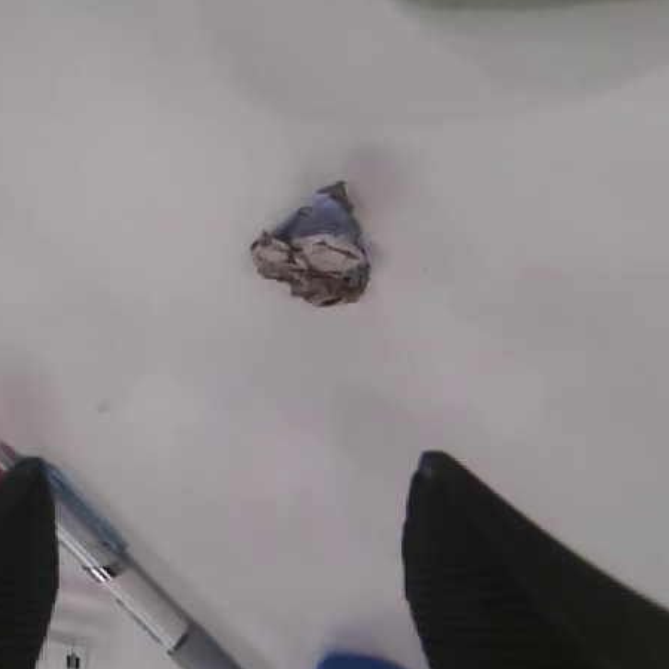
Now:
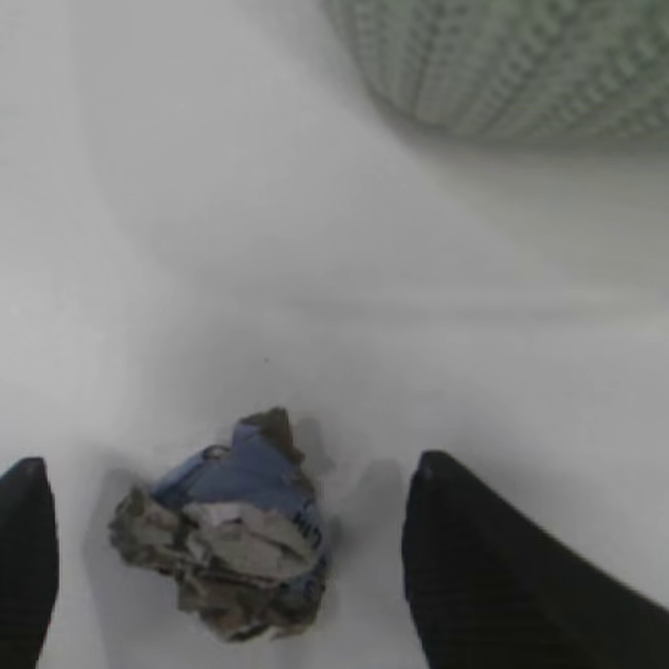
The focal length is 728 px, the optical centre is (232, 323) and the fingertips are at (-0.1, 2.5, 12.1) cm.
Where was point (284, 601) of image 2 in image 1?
[348, 285]
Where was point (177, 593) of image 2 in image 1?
[290, 288]
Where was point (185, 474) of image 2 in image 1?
[289, 224]
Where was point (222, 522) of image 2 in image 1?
[313, 244]
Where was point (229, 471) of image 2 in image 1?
[313, 220]
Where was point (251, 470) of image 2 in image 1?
[325, 218]
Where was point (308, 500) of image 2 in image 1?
[358, 233]
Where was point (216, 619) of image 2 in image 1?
[313, 295]
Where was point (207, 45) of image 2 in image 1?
out of view
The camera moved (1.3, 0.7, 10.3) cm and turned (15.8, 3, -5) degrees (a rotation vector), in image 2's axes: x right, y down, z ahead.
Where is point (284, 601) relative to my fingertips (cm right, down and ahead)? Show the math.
In image 1: (348, 285)
Lens distortion: small
Corrected for the turn = (348, 285) rotated by (-15.8, -3, 5) degrees = (305, 497)
Shift in y = 497 − 601 = -104 px
Pixels from centre = 497 − 323 = 174 px
Depth = (focal length × move down − pixels from centre × move ahead) ÷ shift = (728 × 0.7 − 174 × 10.3) ÷ (-104) = (509.6 − 1792.2) ÷ (-104) = -1282.6 ÷ (-104) = 12.3 cm
Right of the camera = (x − centre x) × depth ÷ focal length = (284 − 232) × 12.3 ÷ 728 = 0.9 cm
Down from the camera = (y − centre y) × depth ÷ focal length = (601 − 323) × 12.3 ÷ 728 = 4.7 cm
Offset = (right, down, depth) − fingertips = (0.9, 4.7, 12.3) − (-0.1, 2.5, 12.1) = (1.0, 2.2, 0.2) cm
Between the fingers? no
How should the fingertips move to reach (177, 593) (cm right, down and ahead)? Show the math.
In image 1: (290, 288)
Lens distortion: small
Corrected for the turn = (290, 288) rotated by (-15.8, -3, 5) degrees = (247, 495)
Shift in y = 495 − 593 = -98 px
Pixels from centre = 495 − 323 = 172 px
Depth = (focal length × move down − pixels from centre × move ahead) ÷ shift = (728 × 0.7 − 172 × 10.3) ÷ (-98) = (509.6 − 1771.6) ÷ (-98) = -1262 ÷ (-98) = 12.9 cm
Right of the camera = (x − centre x) × depth ÷ focal length = (177 − 232) × 12.9 ÷ 728 = -1.0 cm
Down from the camera = (y − centre y) × depth ÷ focal length = (593 − 323) × 12.9 ÷ 728 = 4.8 cm
Offset = (right, down, depth) − fingertips = (-1.0, 4.8, 12.9) − (-0.1, 2.5, 12.1) = (-0.9, 2.3, 0.8) cm
Between the fingers? no
